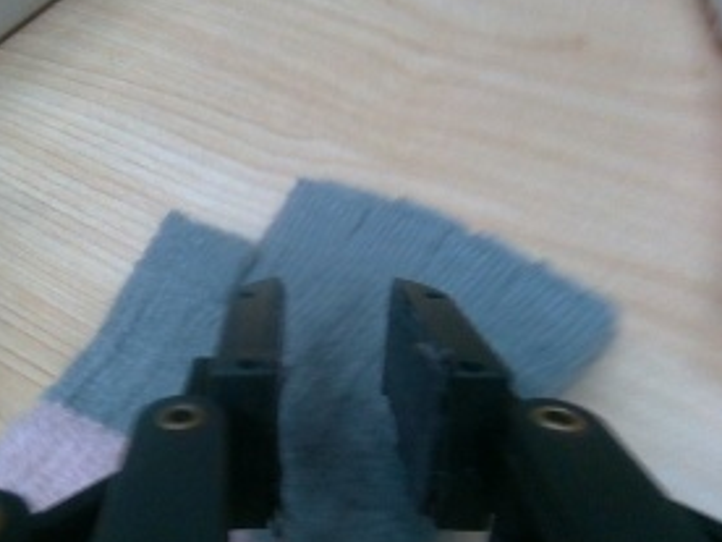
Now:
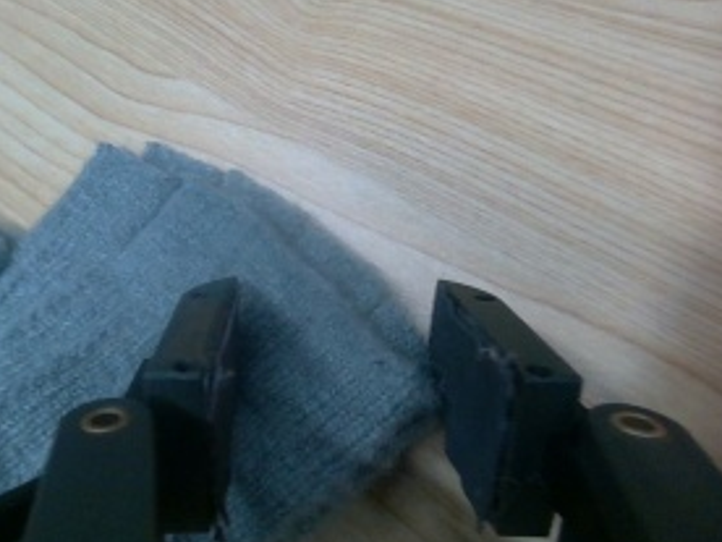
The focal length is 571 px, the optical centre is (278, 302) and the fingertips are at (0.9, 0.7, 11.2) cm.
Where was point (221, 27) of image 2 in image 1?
[338, 103]
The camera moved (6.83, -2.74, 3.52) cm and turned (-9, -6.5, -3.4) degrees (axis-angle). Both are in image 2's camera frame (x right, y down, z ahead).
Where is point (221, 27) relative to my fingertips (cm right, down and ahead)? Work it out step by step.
Same point in image 1: (338, 103)
Lens distortion: small
Without the rotation = (338, 103) rotated by (9, 6.5, 3.4) degrees = (427, -3)
Shift in x = 427 - 221 = 206 px
Pixels from centre = 427 - 278 = 149 px
Depth = (focal length * move right - pixels from centre * move ahead) / shift = (571 * 6.83 - 149 * 3.52) / 206 = (3899.93 - 524.48) / 206 = 3375.45 / 206 = 16.4 cm
Right of the camera = (x - centre x) * depth / focal length = (221 - 278) * 16.4 / 571 = -1.6 cm
Down from the camera = (y - centre y) * depth / focal length = (27 - 302) * 16.4 / 571 = -7.9 cm
Offset = (right, down, depth) - fingertips = (-1.6, -7.9, 16.4) - (0.9, 0.7, 11.2) = (-2.5, -8.6, 5.2) cm
Would closing now pinch that exact spot? no
